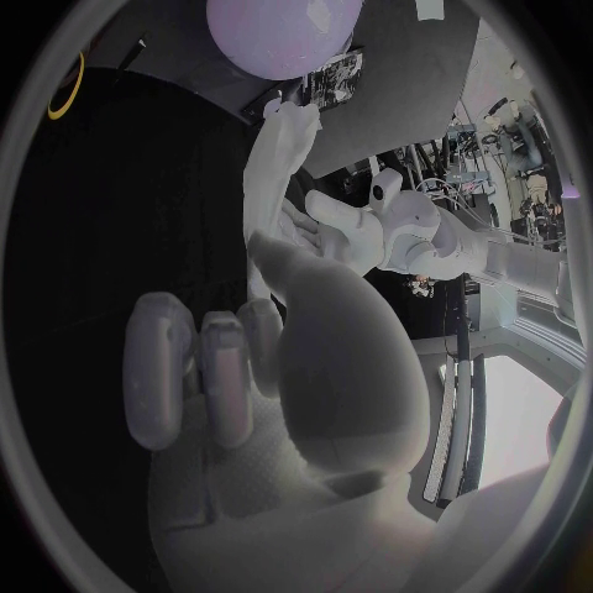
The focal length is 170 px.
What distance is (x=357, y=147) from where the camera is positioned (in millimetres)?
495

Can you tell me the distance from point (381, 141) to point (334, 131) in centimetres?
20.7

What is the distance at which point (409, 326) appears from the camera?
2.33 m

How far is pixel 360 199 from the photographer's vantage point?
2735 mm

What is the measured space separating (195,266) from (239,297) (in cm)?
20.0

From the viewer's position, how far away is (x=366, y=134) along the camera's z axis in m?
0.42

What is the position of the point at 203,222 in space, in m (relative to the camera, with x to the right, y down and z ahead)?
(-0.299, -0.196, 0.490)

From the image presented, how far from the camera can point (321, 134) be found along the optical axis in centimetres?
41.8

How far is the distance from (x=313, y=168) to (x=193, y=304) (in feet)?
2.00

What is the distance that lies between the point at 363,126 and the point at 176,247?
0.66m

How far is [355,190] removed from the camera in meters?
2.74

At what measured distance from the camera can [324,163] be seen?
1.896 ft

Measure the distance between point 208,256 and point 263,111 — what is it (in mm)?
390

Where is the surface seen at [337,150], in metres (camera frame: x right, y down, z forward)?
(0.167, -0.426, 0.504)

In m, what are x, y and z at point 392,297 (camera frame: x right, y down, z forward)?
(1.609, 0.018, 2.390)

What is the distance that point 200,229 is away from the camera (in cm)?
48.5

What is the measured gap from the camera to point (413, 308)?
2.26 m
